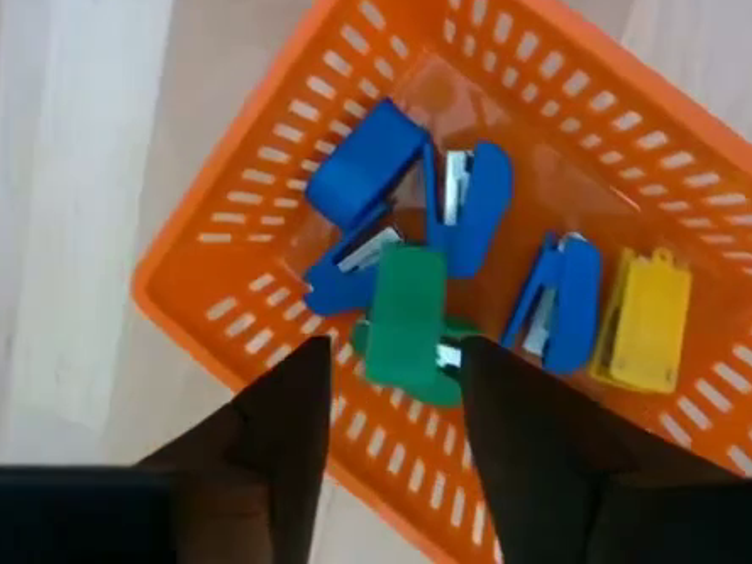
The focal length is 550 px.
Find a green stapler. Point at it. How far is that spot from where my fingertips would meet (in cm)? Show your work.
Where the fingertips would meet: at (394, 360), depth ~ 11.0 cm
Green stapler: at (403, 320), depth ~ 14.3 cm
Forward = object depth - fingertip depth = 14.3 - 11.0 = 3.3 cm
Right of the fingertips ~ 0.6 cm
Down from the fingertips ~ -0.4 cm
Straight-line distance = sqrt(forward**2 + right**2 + down**2) = sqrt(3.3**2 + 0.6**2 + (-0.4)**2) = 3.4 cm
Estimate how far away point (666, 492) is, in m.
0.048
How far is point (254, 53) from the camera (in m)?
0.182
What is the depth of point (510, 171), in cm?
15.3
